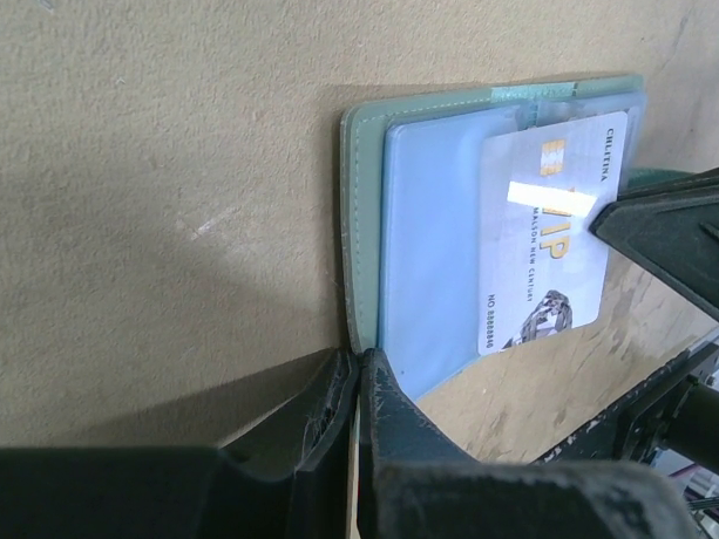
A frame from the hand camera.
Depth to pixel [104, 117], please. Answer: 9 cm, roughly.
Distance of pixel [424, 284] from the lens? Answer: 15 cm, roughly.
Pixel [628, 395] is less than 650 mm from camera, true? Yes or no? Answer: Yes.
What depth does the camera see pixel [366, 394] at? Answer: Pixel [366, 394] sits about 10 cm away.
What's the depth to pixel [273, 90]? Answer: It's roughly 11 cm from the lens.
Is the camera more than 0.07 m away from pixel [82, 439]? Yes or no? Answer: Yes.
